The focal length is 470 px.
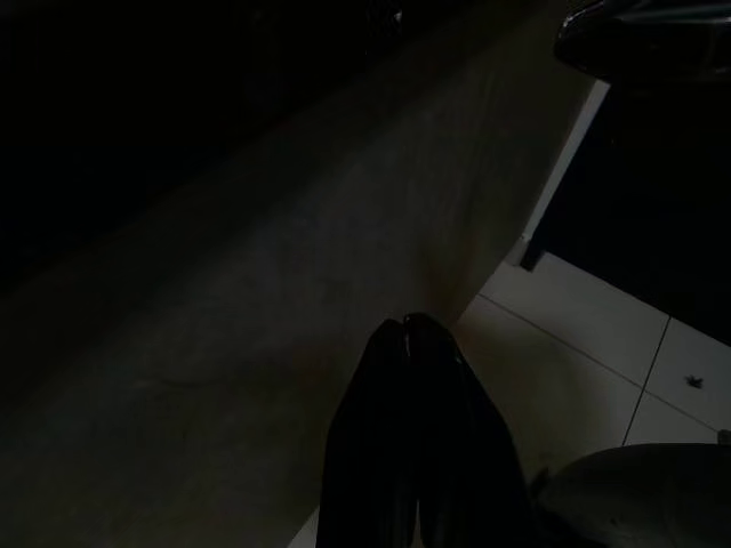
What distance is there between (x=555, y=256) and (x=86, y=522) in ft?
3.784

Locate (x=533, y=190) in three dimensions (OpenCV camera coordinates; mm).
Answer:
(321, -158, 898)

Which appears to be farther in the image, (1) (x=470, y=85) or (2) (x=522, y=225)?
(2) (x=522, y=225)

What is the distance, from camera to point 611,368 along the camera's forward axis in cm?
97.8

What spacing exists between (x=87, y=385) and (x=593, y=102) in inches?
36.68

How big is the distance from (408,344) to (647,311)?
119.3 cm

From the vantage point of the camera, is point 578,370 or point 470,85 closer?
point 470,85

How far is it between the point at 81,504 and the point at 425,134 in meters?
0.280

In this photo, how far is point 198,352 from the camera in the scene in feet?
0.728

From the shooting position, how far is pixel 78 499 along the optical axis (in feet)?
0.662

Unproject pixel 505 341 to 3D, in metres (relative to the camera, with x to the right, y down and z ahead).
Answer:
(0.295, 0.151, 0.998)

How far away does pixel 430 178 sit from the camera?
368mm

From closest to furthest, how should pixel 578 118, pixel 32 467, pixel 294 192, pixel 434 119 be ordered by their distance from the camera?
pixel 32 467
pixel 294 192
pixel 434 119
pixel 578 118

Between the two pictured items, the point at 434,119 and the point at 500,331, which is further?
the point at 500,331

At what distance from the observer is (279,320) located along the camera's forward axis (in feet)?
0.902

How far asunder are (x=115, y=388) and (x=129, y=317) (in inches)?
1.41

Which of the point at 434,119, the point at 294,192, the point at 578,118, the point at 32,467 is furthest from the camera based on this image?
the point at 578,118

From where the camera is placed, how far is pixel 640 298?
1104 millimetres

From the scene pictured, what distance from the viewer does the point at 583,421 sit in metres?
0.894

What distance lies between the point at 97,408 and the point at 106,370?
0.062 ft

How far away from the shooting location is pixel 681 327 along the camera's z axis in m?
1.083

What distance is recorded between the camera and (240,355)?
0.851 feet

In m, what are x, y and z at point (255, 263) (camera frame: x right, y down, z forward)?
(-0.054, -0.004, 0.222)
